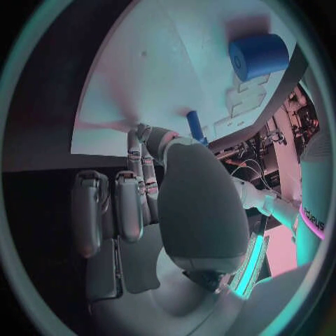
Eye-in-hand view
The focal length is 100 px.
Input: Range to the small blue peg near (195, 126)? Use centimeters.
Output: I'd estimate 12.0 cm.
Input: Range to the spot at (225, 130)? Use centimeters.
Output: I'd estimate 23.7 cm.
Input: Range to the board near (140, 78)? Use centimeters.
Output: I'd estimate 7.2 cm.
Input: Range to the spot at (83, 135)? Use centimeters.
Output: I'd estimate 10.7 cm.
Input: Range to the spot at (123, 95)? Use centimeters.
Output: I'd estimate 8.3 cm.
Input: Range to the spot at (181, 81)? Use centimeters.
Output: I'd estimate 8.6 cm.
